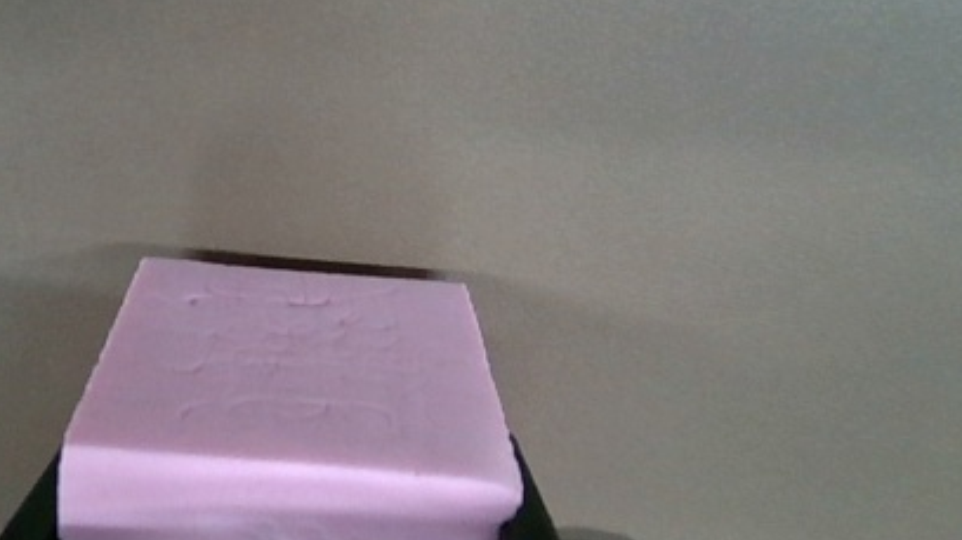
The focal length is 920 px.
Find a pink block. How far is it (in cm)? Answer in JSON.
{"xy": [288, 468], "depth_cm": 11.8}
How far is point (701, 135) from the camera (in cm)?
17.6
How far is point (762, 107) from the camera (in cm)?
17.5
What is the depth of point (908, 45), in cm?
17.2
